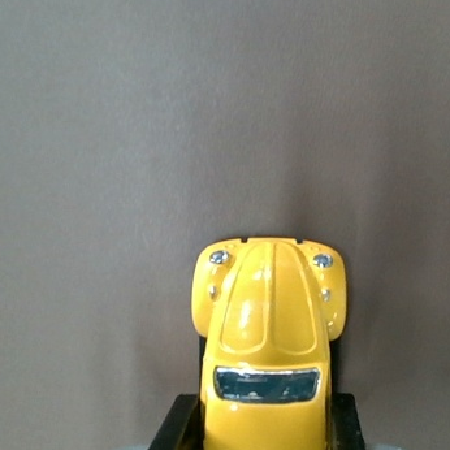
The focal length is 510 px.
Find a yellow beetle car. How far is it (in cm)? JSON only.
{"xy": [269, 295], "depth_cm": 14.0}
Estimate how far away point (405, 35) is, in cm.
16.0
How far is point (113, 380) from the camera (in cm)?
17.1
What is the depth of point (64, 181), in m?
0.16
